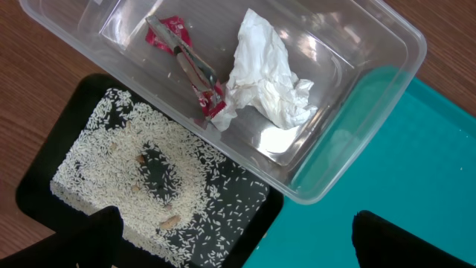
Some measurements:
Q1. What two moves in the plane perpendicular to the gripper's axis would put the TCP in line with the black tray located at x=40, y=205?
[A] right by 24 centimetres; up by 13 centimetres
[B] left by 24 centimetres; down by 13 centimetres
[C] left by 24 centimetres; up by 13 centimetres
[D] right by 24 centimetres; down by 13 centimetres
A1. [B]

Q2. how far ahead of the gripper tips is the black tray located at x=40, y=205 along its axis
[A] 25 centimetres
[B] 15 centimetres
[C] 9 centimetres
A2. [B]

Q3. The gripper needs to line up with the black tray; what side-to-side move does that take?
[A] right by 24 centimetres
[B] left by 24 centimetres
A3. [B]

